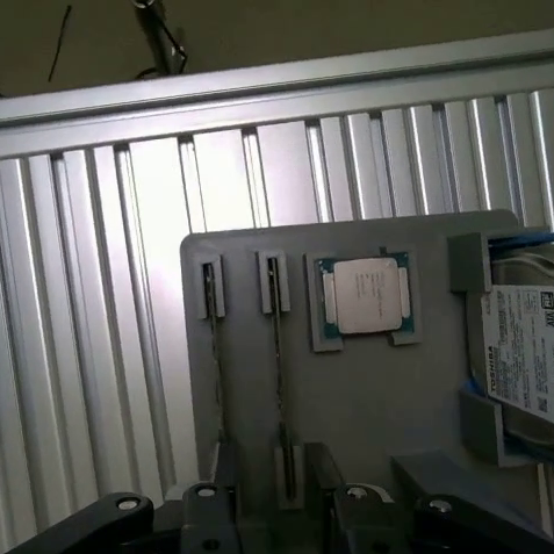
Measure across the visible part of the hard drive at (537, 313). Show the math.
Actual size ≈ 10.8 cm
Endpoints: (537, 234), (537, 457)
Size in pixels = 457 - 234 = 223 px
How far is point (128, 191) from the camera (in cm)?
28.3
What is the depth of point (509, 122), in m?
0.29
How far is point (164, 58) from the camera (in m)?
0.55
